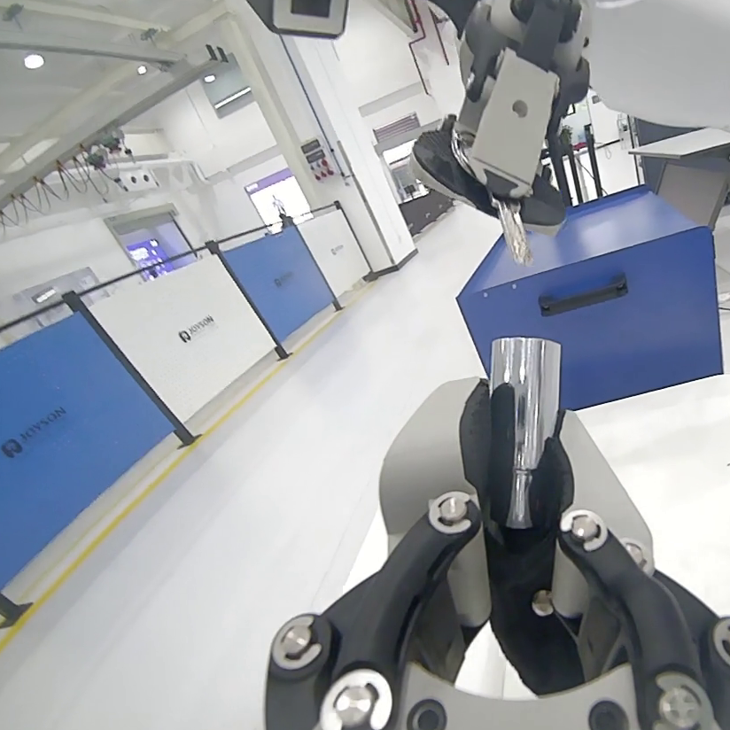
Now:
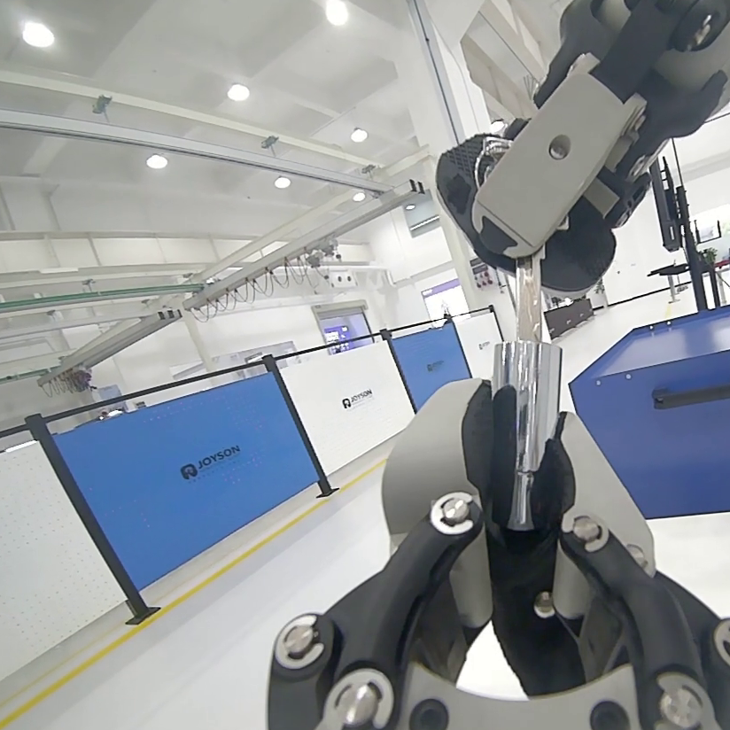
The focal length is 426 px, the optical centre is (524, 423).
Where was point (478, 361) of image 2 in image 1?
[333, 268]
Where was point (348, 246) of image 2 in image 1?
[137, 136]
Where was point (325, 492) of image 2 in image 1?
[186, 441]
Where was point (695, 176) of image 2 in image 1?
hidden
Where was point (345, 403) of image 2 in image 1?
[182, 336]
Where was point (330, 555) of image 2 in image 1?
[214, 506]
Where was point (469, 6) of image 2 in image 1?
out of view
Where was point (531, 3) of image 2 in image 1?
out of view
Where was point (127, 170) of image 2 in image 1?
out of view
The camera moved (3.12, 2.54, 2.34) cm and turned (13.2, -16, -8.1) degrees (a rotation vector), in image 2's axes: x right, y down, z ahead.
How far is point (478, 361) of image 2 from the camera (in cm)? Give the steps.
In image 1: (333, 268)
Lens distortion: small
With the camera's turn undone = (333, 268) rotated by (-13.2, 16, 8.1) degrees = (483, 365)
Parallax in x = 483 - 478 = 5 px, too small to triangulate
Depth ~ 600.2 cm
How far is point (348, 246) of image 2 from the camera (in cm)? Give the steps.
In image 1: (137, 136)
Lens distortion: too large to triangulate
Depth ~ 627.7 cm
